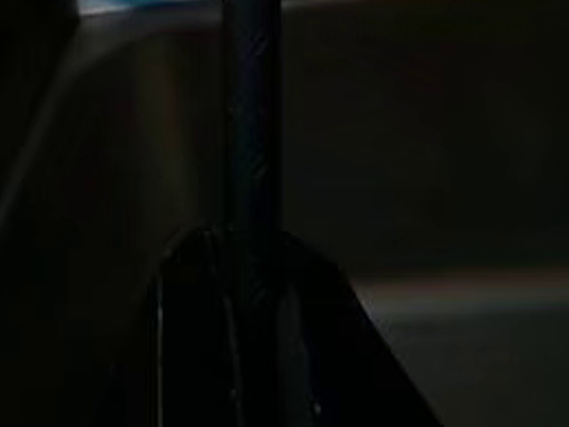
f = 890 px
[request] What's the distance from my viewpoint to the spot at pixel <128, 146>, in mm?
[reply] It's 407 millimeters away.
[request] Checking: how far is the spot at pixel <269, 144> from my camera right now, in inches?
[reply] The camera is 3.4 inches from the spot at pixel <269, 144>.
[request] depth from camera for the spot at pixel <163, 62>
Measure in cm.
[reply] The camera is 42.0 centimeters from the spot at pixel <163, 62>.
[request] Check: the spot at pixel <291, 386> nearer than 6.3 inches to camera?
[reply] yes
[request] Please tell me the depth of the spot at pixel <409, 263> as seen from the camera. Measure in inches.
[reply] 19.9 inches.
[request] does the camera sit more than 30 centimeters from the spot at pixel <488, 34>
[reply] yes
